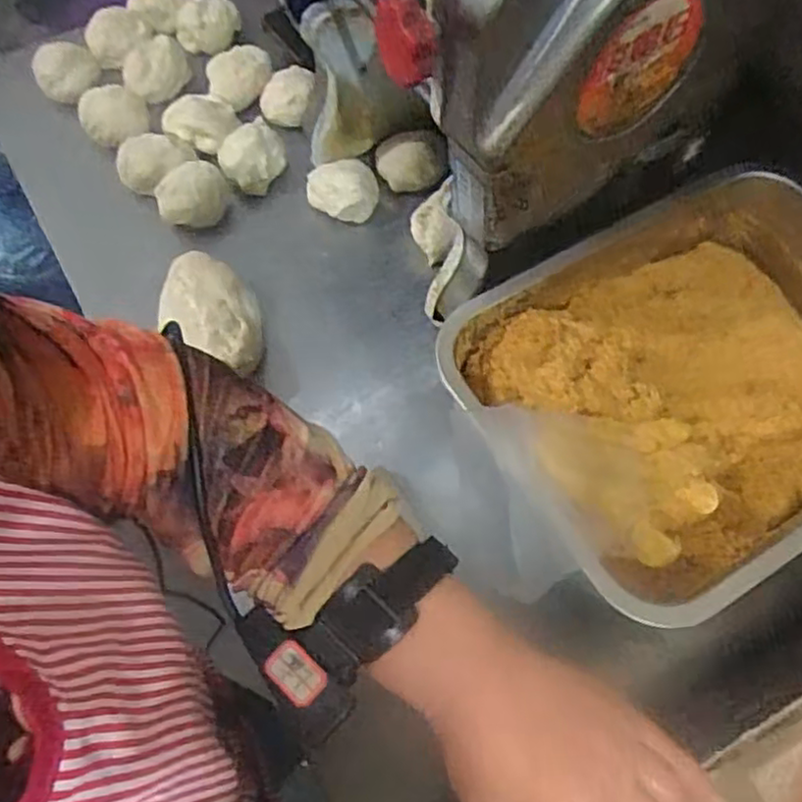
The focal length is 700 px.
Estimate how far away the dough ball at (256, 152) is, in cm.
71.8
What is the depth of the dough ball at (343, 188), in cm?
70.7
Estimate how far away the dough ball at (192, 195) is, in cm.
70.2
